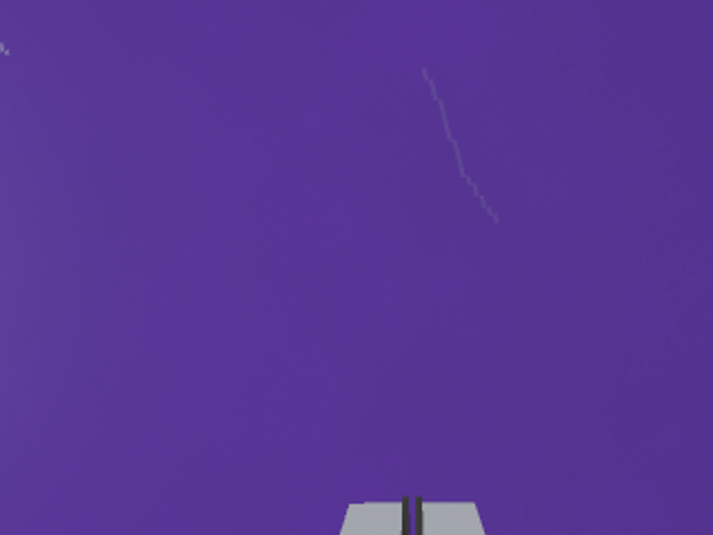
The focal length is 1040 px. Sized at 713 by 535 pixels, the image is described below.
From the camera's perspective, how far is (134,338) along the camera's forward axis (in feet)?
0.603

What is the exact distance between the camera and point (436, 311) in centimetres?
18.1

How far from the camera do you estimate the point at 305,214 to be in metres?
0.182

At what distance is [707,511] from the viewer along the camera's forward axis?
17.8 cm

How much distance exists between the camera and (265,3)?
18.3 centimetres

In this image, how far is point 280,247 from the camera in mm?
182

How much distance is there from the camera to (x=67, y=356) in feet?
0.606

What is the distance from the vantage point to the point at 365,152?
18.2 centimetres

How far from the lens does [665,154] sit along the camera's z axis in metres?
0.179
